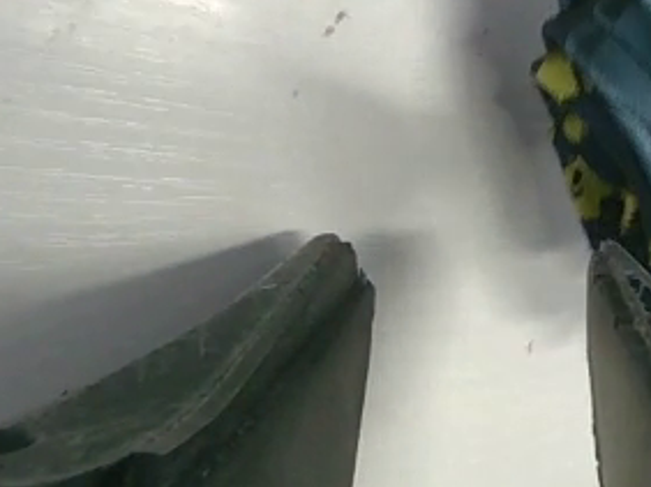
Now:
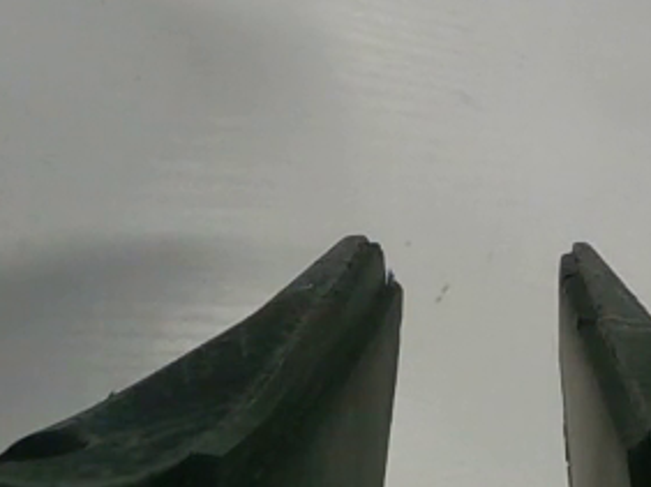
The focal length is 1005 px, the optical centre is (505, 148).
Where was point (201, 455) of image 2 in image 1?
on the gripper
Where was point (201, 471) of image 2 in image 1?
on the gripper
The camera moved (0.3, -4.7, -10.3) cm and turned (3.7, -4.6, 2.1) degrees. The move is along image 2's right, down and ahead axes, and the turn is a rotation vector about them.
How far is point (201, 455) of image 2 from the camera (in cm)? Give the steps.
Match in image 1: it moves with the camera, so can't triangulate
Depth ≈ 6.9 cm
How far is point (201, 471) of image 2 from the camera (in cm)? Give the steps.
Match in image 1: it moves with the camera, so can't triangulate
Depth ≈ 6.5 cm
